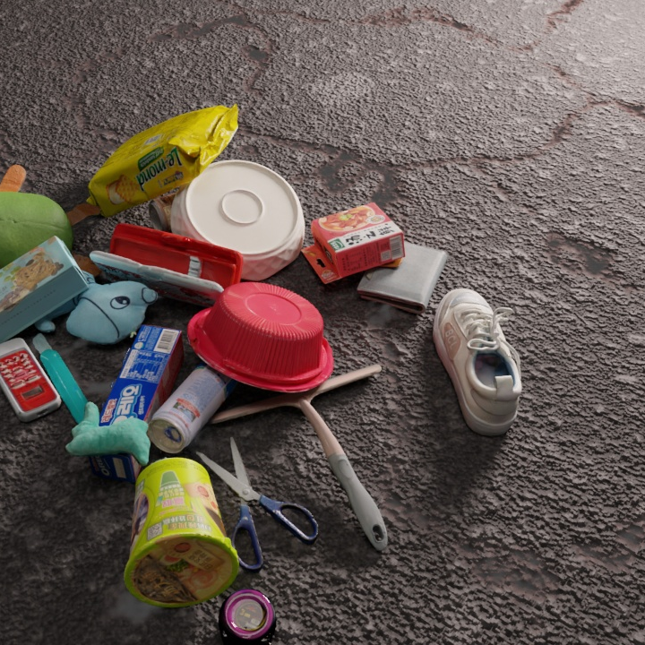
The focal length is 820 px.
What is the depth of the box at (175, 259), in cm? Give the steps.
Edge pixels: (94, 251), (229, 286)
Physical size across the line of sight ≈ 19.3 cm
Size in the image = √((229 - 94)² + (286 - 251)²) = 139 px
Depth = focal length × physical size / size in the image = 820 × 19.3 / 139 = 113.9 cm
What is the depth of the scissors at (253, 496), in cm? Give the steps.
Edge pixels: (203, 454), (251, 571)
Physical size across the line of sight ≈ 14.0 cm
Size in the image = √((251 - 203)² + (571 - 454)²) = 126 px
Depth = focal length × physical size / size in the image = 820 × 14.0 / 126 = 91.1 cm
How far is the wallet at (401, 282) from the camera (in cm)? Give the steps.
Edge pixels: (362, 276), (431, 297)
Physical size across the line of sight ≈ 10.3 cm
Size in the image = √((431 - 362)² + (297 - 276)²) = 72 px
Depth = focal length × physical size / size in the image = 820 × 10.3 / 72 = 117.3 cm
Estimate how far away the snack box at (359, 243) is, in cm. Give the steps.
Edge pixels: (303, 255), (401, 230)
Physical size across the line of sight ≈ 14.7 cm
Size in the image = √((401 - 303)² + (255 - 230)²) = 101 px
Depth = focal length × physical size / size in the image = 820 × 14.7 / 101 = 119.3 cm
